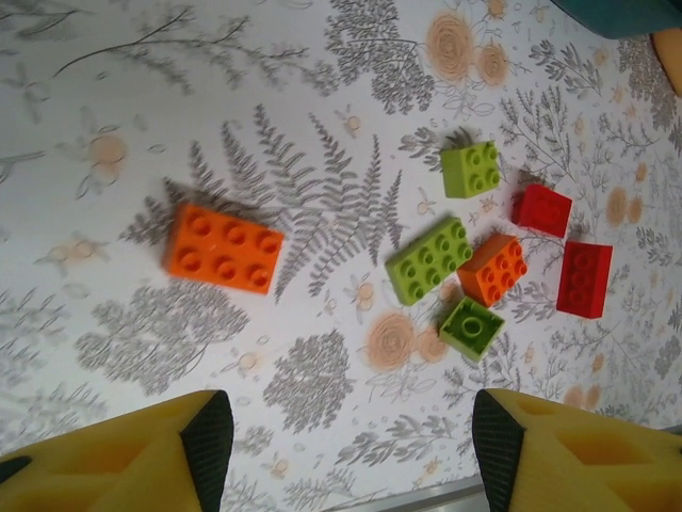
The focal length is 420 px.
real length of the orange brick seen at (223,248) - 49 millimeters
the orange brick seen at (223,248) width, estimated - 32 millimeters
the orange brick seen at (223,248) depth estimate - 187 millimeters
